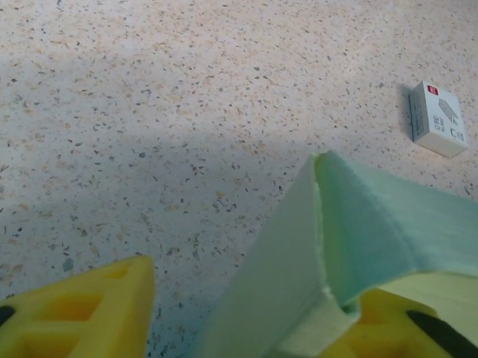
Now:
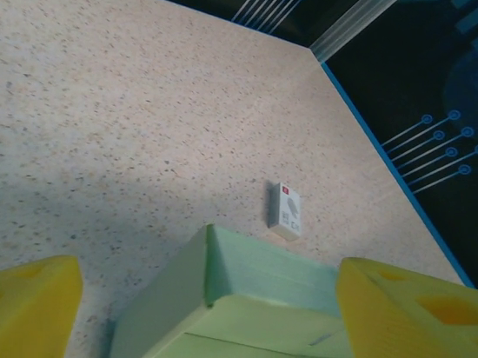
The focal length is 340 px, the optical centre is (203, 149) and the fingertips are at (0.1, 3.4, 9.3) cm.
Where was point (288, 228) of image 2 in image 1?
[447, 137]
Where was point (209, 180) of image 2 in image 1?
[316, 86]
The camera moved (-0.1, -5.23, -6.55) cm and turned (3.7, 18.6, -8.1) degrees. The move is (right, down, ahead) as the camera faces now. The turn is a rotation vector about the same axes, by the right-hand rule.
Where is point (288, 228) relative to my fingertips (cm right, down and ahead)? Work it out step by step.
In image 1: (447, 137)
Lens distortion: small
Corrected for the turn = (447, 137) rotated by (-3.7, -18.6, 8.1) degrees = (306, 182)
Parallax in y = 182 - 228 = -46 px
Pixels from centre = 182 - 149 = 33 px
Depth = (focal length · move down - pixels from centre · move ahead) / parallax = (340 · (-5.23) - 33 · (-6.55)) / (-46) = (-1778.2 - (-216.15)) / (-46) = -1562.05 / (-46) = 34.0 cm
Right of the camera = (x - centre x) · depth / focal length = (288 - 203) · 34.0 / 340 = 8.5 cm
Down from the camera = (y - centre y) · depth / focal length = (228 - 149) · 34.0 / 340 = 7.9 cm
Offset = (right, down, depth) - fingertips = (8.5, 7.9, 34.0) - (0.1, 3.4, 9.3) = (8.4, 4.5, 24.7) cm
If I closed now, would that point be between the fingertips? no
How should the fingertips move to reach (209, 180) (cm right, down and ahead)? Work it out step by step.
In image 1: (316, 86)
Lens distortion: small
Corrected for the turn = (316, 86) rotated by (-3.7, -18.6, 8.1) degrees = (207, 119)
Parallax in y = 119 - 180 = -61 px
Pixels from centre = 119 - 149 = -30 px
Depth = (focal length · move down - pixels from centre · move ahead) / parallax = (340 · (-5.23) - (-30) · (-6.55)) / (-61) = (-1778.2 - 196.5) / (-61) = -1974.7 / (-61) = 32.4 cm
Right of the camera = (x - centre x) · depth / focal length = (209 - 203) · 32.4 / 340 = 0.6 cm
Down from the camera = (y - centre y) · depth / focal length = (180 - 149) · 32.4 / 340 = 3.0 cm
Offset = (right, down, depth) - fingertips = (0.6, 3.0, 32.4) - (0.1, 3.4, 9.3) = (0.5, -0.4, 23.1) cm
If I closed now, would that point be between the fingertips? no
